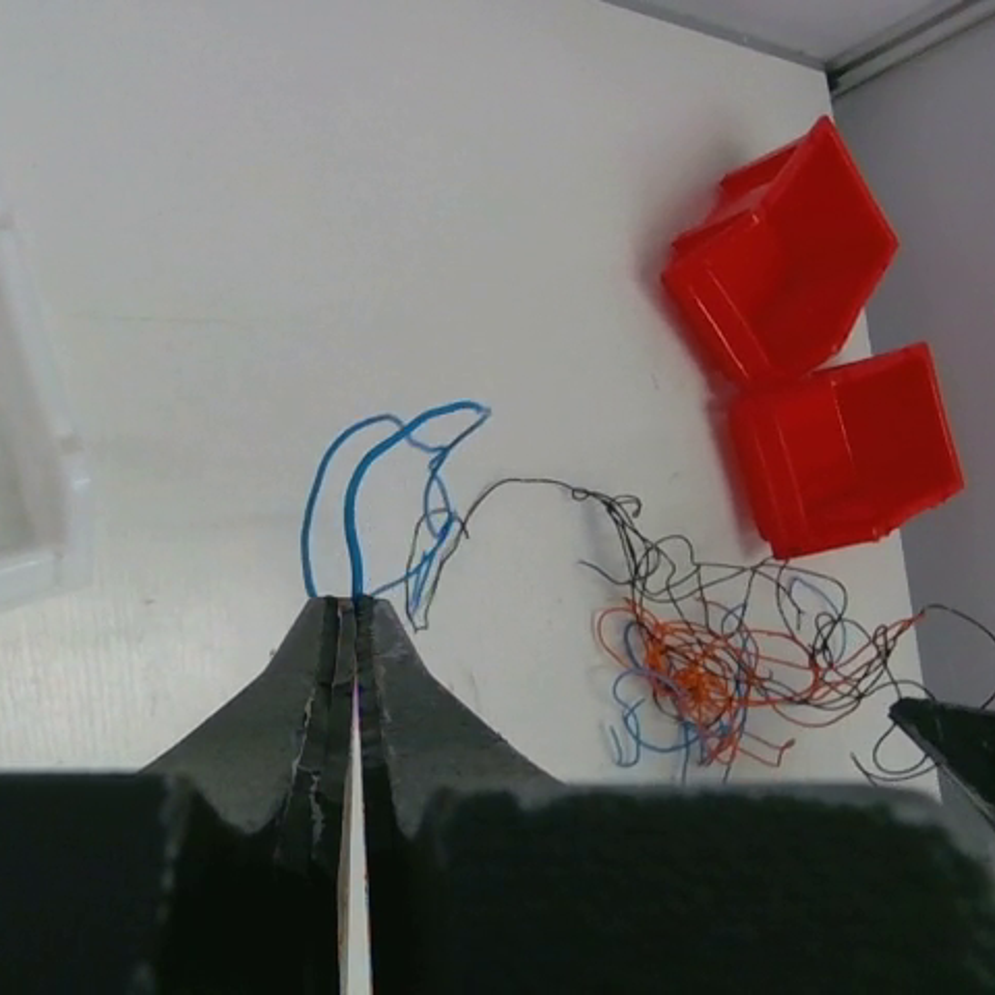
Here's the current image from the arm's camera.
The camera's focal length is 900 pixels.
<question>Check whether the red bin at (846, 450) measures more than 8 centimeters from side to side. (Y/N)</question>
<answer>Y.</answer>
